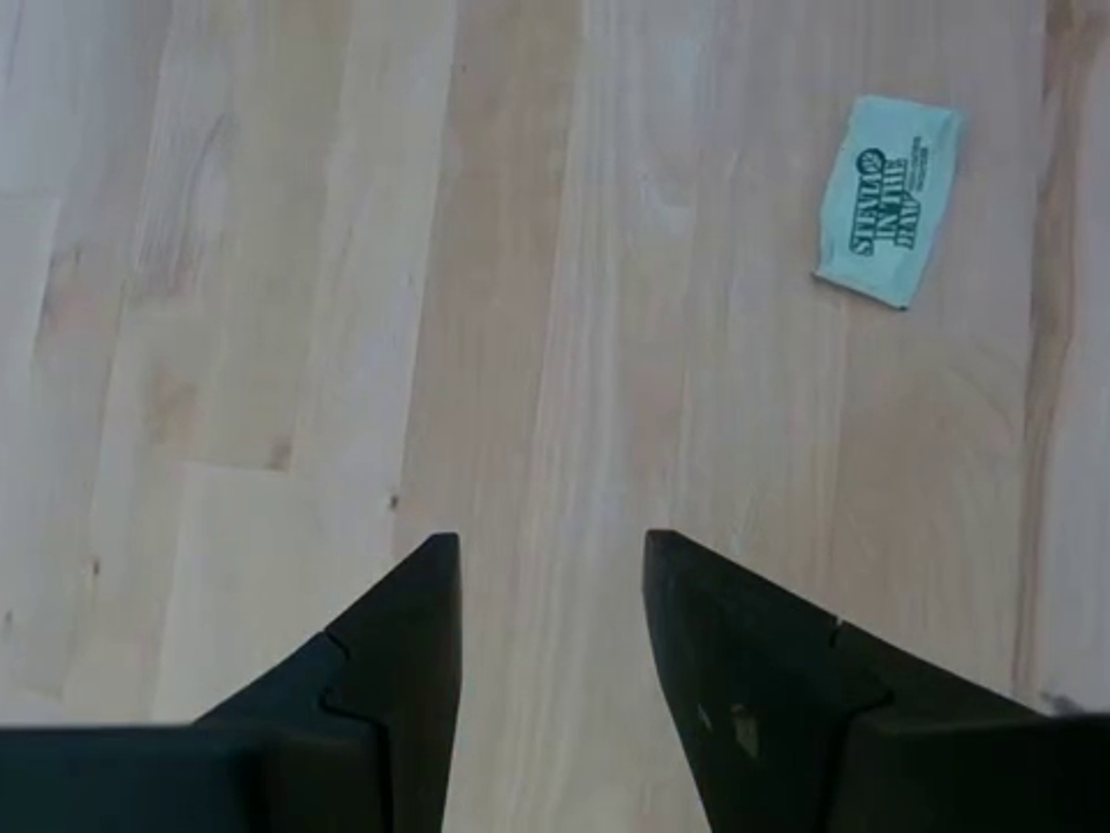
Figure out the length of the sachet. Answer in a sentence. Answer: Tip to tip, the sachet measures about 59 mm.
The sachet — how wide is it in reality? Answer in a sentence. Answer: To grasp the sachet, the gripper must open about 34 mm.
